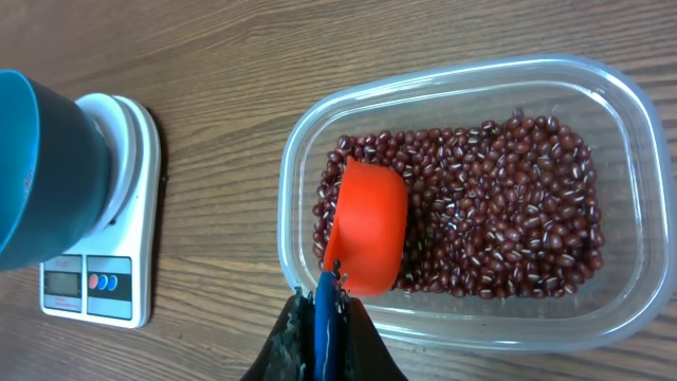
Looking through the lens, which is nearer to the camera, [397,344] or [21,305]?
[397,344]

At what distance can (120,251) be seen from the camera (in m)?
0.305

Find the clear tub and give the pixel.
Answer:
(624, 213)

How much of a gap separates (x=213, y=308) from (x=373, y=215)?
0.644 ft

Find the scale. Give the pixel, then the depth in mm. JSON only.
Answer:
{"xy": [107, 254], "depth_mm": 312}

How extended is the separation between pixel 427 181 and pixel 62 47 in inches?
21.10

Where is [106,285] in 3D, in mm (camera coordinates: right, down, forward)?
(-210, 88, 312)

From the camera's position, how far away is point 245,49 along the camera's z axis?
31.2 centimetres

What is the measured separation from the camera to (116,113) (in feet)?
1.025

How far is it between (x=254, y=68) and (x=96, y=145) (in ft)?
0.482

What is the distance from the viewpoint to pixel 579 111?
5.79 inches

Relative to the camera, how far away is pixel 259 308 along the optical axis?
0.854 feet

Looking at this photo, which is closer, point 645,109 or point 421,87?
point 645,109

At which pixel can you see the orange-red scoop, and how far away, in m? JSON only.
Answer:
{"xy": [367, 227], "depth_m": 0.145}

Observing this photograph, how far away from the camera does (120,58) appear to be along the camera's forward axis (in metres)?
0.399

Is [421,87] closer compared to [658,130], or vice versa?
[658,130]

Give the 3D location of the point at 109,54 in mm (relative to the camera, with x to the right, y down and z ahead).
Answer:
(-272, -162, 409)

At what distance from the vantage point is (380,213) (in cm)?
14.8

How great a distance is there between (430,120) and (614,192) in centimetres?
8.6

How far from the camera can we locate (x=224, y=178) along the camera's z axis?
0.974 ft

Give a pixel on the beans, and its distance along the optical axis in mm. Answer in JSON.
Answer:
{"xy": [497, 201], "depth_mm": 178}
